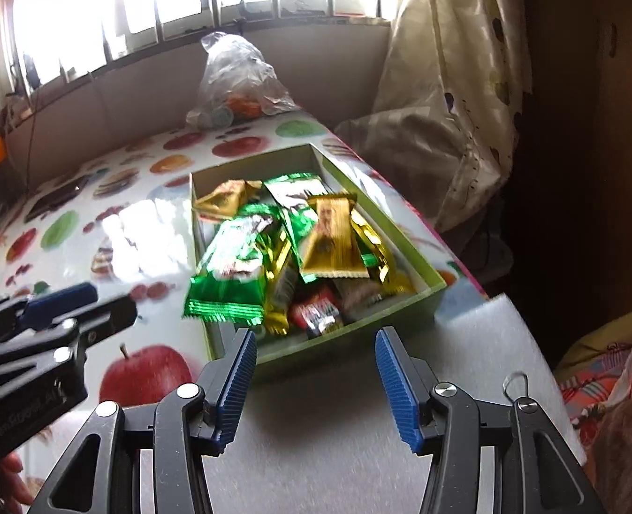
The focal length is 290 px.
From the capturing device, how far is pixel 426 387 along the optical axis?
78mm

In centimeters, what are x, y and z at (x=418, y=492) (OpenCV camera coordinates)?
(5.4, 12.4, 10.7)

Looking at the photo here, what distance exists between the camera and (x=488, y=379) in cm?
14.3

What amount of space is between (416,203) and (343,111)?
320 mm

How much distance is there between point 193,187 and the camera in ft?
0.906

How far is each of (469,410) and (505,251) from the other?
747 millimetres

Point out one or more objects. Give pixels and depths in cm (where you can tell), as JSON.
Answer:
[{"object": "grey mat", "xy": [362, 410], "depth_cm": 14.5}, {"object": "shallow green-walled box", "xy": [362, 320]}]

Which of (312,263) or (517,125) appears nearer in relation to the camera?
(312,263)

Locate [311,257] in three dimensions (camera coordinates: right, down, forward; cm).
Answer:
(-0.3, 0.0, 17.6)

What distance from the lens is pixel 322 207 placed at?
0.197m

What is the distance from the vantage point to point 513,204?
660 mm

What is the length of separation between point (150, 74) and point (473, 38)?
0.719 meters

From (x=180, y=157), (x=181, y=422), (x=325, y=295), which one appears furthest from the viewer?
(x=180, y=157)

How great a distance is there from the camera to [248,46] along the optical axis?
1.365 feet

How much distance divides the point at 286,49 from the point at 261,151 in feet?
1.227

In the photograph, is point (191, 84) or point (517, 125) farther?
point (191, 84)

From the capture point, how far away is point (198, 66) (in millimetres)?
522

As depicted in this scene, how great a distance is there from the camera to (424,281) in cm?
18.7
